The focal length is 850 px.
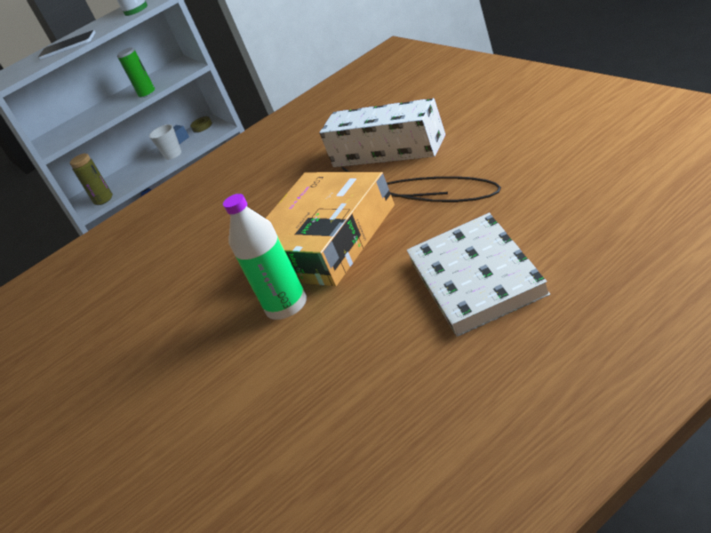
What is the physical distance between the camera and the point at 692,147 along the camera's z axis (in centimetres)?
123.4

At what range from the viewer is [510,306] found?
3.562 ft

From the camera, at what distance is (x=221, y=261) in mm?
1426

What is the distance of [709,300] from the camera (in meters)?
0.991

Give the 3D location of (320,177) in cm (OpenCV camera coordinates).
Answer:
(-5.8, -14.7, 140.1)

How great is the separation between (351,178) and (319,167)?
0.223 meters

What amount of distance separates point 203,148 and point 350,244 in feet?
4.468

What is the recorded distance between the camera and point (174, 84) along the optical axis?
2416 mm

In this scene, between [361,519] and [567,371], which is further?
[567,371]

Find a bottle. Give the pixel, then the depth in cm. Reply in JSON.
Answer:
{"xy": [263, 260], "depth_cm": 118.2}

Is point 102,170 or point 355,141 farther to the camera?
point 102,170

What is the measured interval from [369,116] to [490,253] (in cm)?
44.3

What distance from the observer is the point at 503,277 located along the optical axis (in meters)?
1.112

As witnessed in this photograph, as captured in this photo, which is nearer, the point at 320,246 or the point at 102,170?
the point at 320,246

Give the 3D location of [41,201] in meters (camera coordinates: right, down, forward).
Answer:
(-1.388, -0.289, 3.759)

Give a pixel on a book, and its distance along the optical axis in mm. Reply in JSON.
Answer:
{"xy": [476, 274], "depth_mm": 1136}

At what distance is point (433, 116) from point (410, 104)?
0.161 feet

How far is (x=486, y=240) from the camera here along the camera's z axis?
3.895 feet

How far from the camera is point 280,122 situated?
5.870ft
